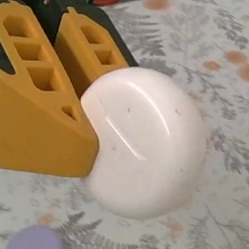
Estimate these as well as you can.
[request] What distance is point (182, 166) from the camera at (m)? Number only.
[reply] 0.132
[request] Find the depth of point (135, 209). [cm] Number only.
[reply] 14.1
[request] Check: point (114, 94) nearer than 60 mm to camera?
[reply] no
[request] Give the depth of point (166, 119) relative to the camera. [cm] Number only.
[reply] 13.2
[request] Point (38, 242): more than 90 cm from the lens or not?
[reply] no
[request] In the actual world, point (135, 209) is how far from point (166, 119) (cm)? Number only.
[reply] 3.1
